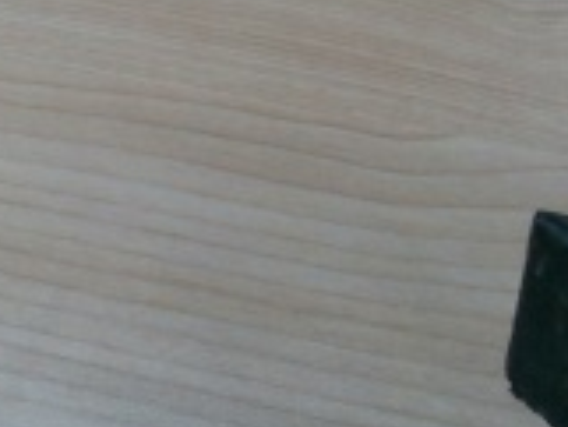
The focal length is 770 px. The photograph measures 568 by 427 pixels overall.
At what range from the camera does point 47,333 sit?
13.9 centimetres

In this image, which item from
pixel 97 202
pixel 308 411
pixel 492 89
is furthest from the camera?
pixel 492 89

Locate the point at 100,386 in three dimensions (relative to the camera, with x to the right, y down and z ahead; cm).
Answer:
(-3.3, 3.1, 13.4)

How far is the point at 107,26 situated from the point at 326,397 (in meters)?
0.110

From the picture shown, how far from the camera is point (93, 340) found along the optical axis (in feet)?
0.456

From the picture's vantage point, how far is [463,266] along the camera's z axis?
159mm

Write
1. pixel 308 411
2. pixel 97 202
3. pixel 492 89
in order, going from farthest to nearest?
pixel 492 89 → pixel 97 202 → pixel 308 411

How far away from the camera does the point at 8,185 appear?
6.24 inches

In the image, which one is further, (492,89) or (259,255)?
(492,89)

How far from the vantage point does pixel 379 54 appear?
0.194 m

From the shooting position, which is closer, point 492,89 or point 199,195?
point 199,195

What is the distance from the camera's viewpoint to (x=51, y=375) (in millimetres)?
134

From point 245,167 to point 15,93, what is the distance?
0.059 meters

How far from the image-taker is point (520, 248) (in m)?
0.163

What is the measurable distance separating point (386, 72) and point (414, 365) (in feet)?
0.250

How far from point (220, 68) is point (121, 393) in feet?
0.283

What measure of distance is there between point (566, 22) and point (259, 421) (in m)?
0.133

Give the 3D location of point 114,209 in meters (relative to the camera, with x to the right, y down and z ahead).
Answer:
(-0.036, -0.001, 0.158)

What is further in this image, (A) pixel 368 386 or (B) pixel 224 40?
(B) pixel 224 40

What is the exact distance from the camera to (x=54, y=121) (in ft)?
0.559

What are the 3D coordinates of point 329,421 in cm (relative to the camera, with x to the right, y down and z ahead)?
(0.7, 3.5, 13.6)

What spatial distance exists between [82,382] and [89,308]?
0.050 ft

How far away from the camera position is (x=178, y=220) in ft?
0.517
